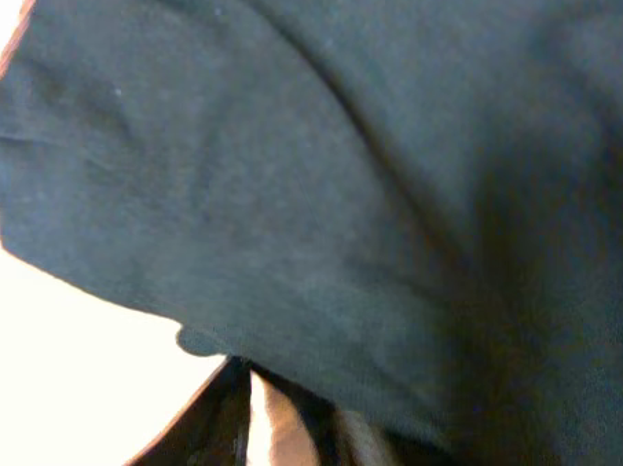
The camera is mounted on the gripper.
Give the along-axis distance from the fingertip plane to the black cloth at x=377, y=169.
1.4 in

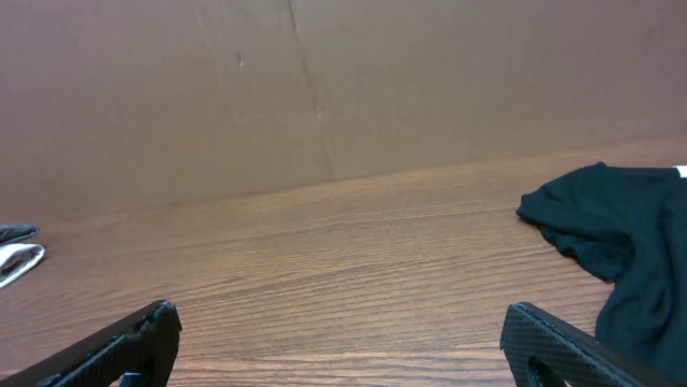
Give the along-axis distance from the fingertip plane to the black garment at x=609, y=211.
10.5 in

